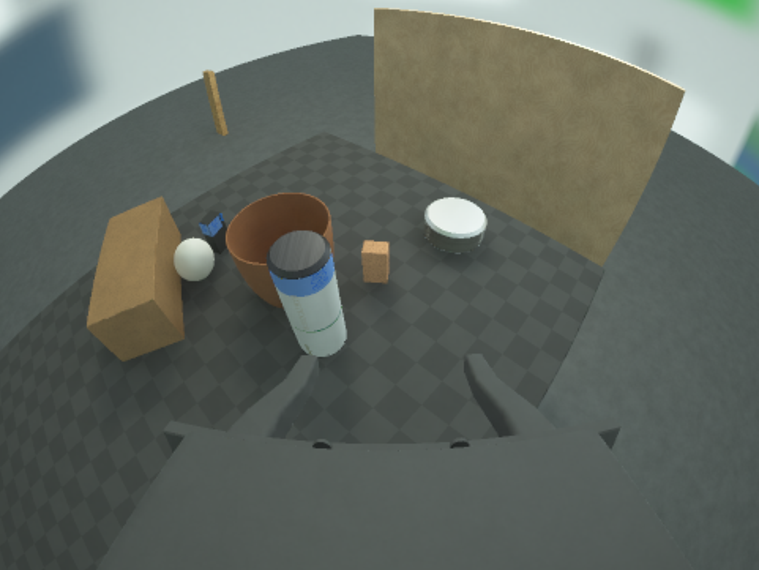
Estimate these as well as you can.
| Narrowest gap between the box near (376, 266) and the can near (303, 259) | 6 centimetres |
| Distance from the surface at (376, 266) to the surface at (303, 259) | 14 centimetres |
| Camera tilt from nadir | 39 degrees |
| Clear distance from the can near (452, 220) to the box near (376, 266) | 7 centimetres |
